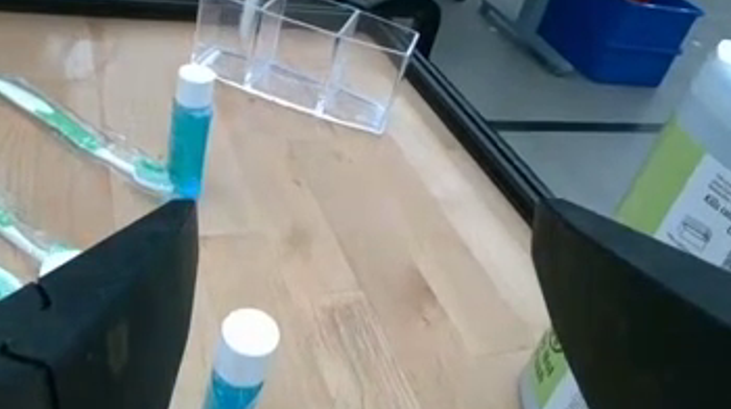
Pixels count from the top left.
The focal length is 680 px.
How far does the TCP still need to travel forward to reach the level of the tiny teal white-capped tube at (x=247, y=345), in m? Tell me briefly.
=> 0.107 m from the fingertips.
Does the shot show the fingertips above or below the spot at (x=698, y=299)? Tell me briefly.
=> In the shot, the fingertips are above the spot at (x=698, y=299).
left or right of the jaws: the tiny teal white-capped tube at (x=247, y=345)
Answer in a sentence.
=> That's left.
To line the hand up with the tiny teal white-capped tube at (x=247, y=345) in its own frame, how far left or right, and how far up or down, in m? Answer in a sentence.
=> It's 0.031 m left and 0.114 m down.
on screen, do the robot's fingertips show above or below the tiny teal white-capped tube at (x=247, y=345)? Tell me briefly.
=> The robot's fingertips appear above the tiny teal white-capped tube at (x=247, y=345) in the image.
